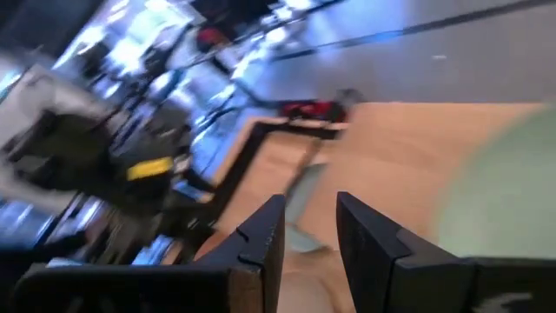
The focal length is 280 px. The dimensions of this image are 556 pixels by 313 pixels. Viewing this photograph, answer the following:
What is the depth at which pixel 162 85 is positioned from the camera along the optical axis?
9.388 ft

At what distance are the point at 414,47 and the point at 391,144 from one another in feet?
6.03

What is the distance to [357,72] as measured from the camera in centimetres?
214.2

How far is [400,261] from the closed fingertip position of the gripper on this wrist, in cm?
5.2

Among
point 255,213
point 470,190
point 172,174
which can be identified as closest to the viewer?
point 255,213

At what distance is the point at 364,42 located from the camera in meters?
2.28

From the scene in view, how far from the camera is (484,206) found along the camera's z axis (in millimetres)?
208

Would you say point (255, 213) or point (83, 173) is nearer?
point (255, 213)

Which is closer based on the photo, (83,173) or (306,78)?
(83,173)

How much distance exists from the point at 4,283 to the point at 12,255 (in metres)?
0.19

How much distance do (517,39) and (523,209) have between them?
1.65 meters

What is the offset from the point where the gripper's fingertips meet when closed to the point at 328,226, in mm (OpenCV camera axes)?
(44, 64, 224)

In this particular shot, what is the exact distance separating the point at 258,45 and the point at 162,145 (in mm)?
3054

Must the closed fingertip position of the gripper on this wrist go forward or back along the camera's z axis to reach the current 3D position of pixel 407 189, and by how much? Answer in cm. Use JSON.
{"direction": "forward", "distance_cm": 17.7}

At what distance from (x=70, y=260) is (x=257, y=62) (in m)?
2.60

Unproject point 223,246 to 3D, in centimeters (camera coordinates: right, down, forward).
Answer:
(-1.4, 2.1, 6.5)

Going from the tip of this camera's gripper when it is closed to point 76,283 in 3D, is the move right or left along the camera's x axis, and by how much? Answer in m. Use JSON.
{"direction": "left", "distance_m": 0.036}

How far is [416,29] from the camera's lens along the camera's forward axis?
1.92 meters

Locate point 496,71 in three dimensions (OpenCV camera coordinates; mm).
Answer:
(1049, -418, 1366)

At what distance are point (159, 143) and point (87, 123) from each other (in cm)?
8.3

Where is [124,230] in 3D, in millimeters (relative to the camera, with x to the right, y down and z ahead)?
(-617, 288, 1088)

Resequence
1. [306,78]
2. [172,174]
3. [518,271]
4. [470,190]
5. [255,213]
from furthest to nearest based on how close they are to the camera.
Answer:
[306,78], [172,174], [470,190], [255,213], [518,271]

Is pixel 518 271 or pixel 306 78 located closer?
pixel 518 271

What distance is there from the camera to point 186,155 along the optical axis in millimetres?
437

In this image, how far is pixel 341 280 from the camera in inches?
17.66

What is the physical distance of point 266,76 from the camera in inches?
129.31

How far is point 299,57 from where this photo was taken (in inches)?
116.12
